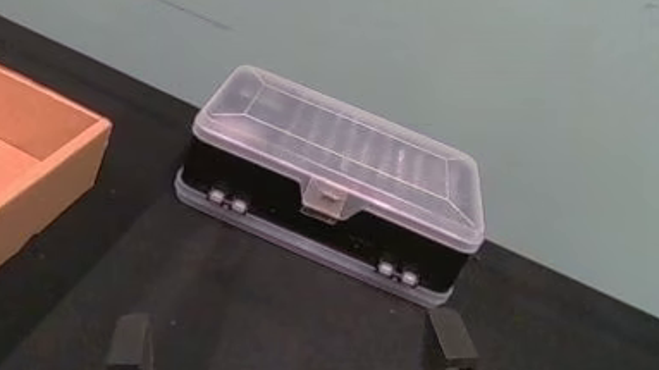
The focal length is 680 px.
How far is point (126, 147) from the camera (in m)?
0.389
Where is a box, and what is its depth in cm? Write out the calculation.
Pixel: (370, 198)
Edges: (195, 124), (480, 245)
Span in the image = sqrt((480 - 195)^2 + (245 - 124)^2) = 310 px
Actual span ≈ 15.1 cm
Depth = focal length * actual span / span in the image = 680 * 15.1 / 310 = 33.1 cm
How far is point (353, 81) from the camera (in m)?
0.692
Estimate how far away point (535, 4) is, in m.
0.606
